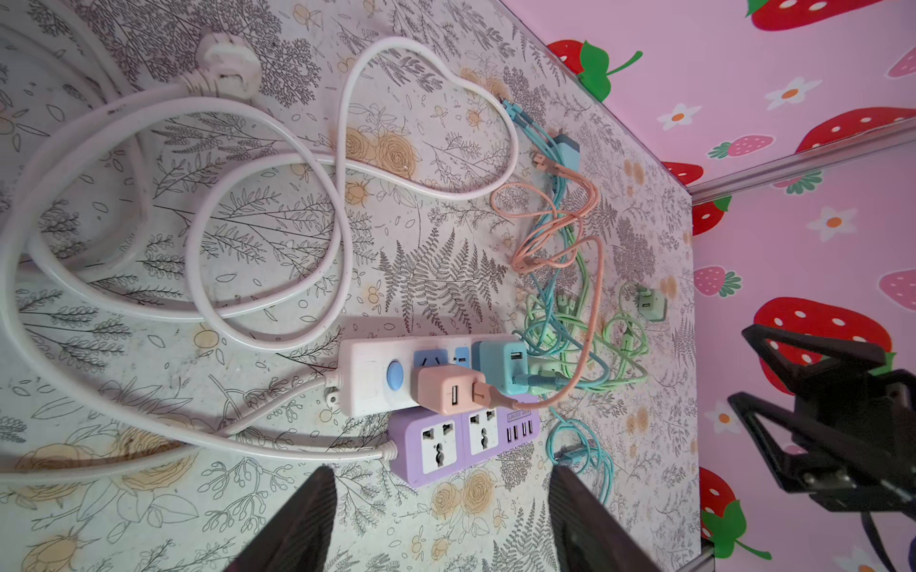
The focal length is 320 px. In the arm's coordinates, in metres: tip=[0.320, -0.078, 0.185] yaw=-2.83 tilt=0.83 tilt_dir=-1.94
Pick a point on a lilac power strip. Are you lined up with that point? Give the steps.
Lilac power strip: at (411, 422)
Where the gripper would land if it went straight down: (306, 406)
Offset right in the picture ≈ 0.074 m
Offset up in the picture ≈ -0.015 m
Picture right, in the arm's axes = (cos(yaw), sin(yaw)) = (cos(-2.83), sin(-2.83)) = (-0.952, -0.307)
Picture up, in the arm's axes = (-sin(yaw), cos(yaw)) = (0.307, -0.952)
Move = offset right * picture right + offset up * picture up = 0.074 * (-0.952, -0.307) + (-0.015) * (0.307, -0.952) = (-0.075, -0.008) m
New position = tip + move = (0.320, -0.078) + (-0.075, -0.008) = (0.245, -0.086) m
Distance to move = sqrt((-0.075)^2 + (-0.008)^2) = 0.075 m
Lined up (within 0.02 m)? 0.075 >= 0.02, so no
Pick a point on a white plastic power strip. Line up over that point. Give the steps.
White plastic power strip: at (377, 362)
Where the gripper would land if it went straight down: (306, 406)
Offset right in the picture ≈ 0.042 m
Offset up in the picture ≈ 0.029 m
Picture right, in the arm's axes = (cos(yaw), sin(yaw)) = (cos(-2.83), sin(-2.83)) = (-0.952, -0.307)
Picture up, in the arm's axes = (-sin(yaw), cos(yaw)) = (0.307, -0.952)
Move = offset right * picture right + offset up * picture up = 0.042 * (-0.952, -0.307) + 0.029 * (0.307, -0.952) = (-0.031, -0.041) m
New position = tip + move = (0.320, -0.078) + (-0.031, -0.041) = (0.289, -0.119) m
Distance to move = sqrt((-0.031)^2 + (-0.041)^2) = 0.051 m
Already lined up (within 0.02 m)? 0.051 >= 0.02, so no
